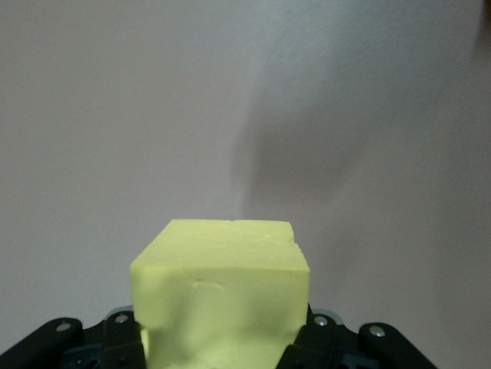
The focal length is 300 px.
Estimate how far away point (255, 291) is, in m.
0.102
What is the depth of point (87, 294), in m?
0.287
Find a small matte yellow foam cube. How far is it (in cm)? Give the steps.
Pixel: (220, 286)
Endpoints: (133, 294), (308, 294)
Apparent size = 308 - 133 = 175 px
Physical size ≈ 6.2 cm
Depth = focal length × physical size / apparent size = 300 × 6.2 / 175 = 10.6 cm
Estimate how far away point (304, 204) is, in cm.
24.4
